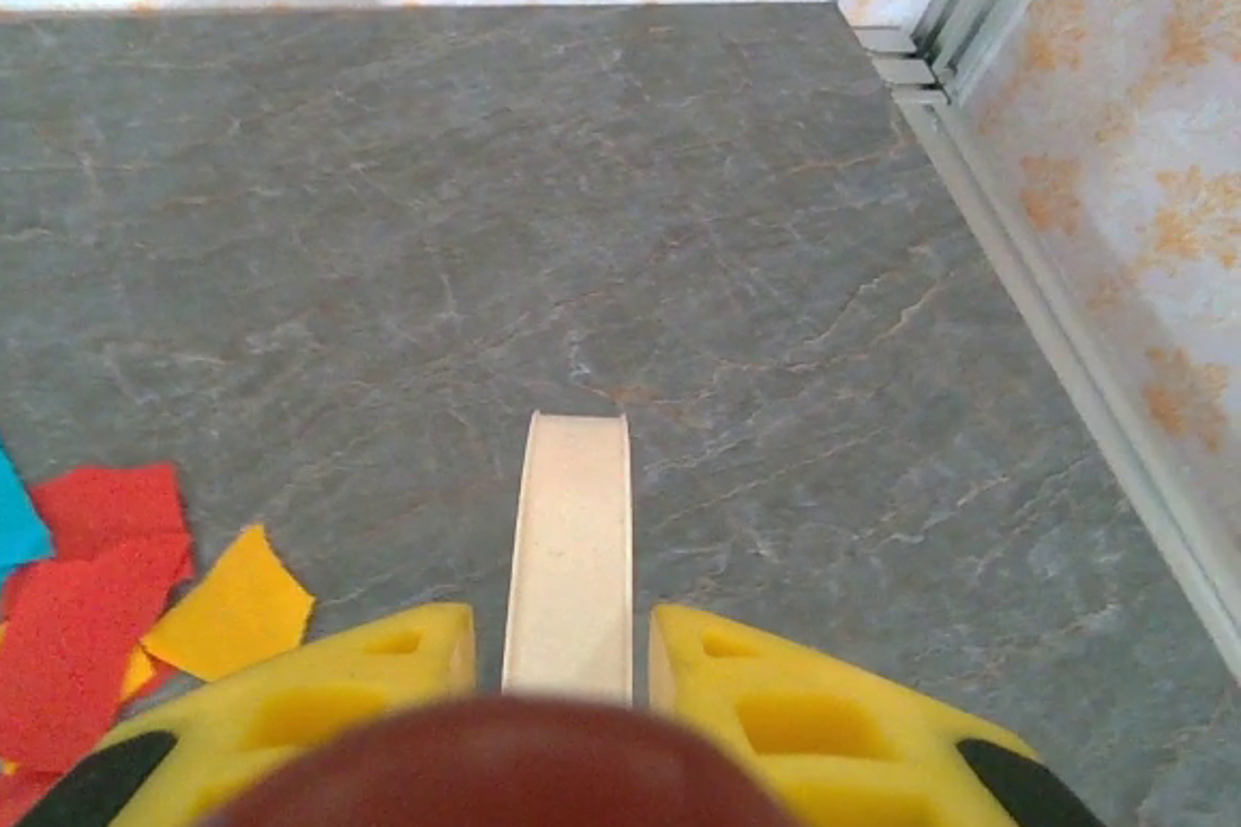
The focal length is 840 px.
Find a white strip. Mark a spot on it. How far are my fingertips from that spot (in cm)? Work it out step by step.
Where the fingertips would meet: pixel (567, 644), depth ≈ 9.3 cm
White strip: pixel (566, 648), depth ≈ 9.4 cm
Forward = object depth - fingertip depth = 9.4 - 9.3 = 0.1 cm
Right of the fingertips ≈ 0.0 cm
Down from the fingertips ≈ 0.1 cm
Total distance = √(forward² + right² + down²) = √(0.1² + 0.0² + 0.1²) = 0.1 cm
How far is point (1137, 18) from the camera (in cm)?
43.0
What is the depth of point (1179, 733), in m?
0.30
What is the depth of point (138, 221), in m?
0.37
